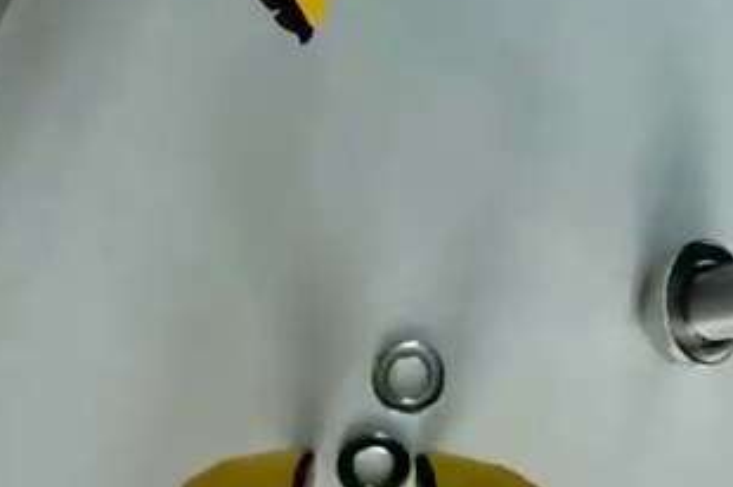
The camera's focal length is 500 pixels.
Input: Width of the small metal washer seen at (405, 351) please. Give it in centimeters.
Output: 1.8cm
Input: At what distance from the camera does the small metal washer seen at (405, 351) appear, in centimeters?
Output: 12.6cm
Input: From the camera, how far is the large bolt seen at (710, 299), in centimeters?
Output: 10.2cm
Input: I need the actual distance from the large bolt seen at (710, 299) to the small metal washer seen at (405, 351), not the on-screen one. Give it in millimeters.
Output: 82mm
